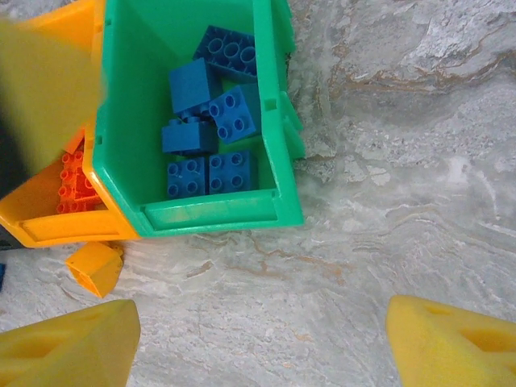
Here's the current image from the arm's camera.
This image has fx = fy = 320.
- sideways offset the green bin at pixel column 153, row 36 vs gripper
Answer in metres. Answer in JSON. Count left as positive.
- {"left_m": 0.086}
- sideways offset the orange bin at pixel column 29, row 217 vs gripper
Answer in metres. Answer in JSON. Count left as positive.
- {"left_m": 0.193}
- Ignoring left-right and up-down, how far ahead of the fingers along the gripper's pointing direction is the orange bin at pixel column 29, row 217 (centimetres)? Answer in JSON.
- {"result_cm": 16.0}
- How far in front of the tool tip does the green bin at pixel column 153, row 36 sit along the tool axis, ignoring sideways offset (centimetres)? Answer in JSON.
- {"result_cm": 21.7}
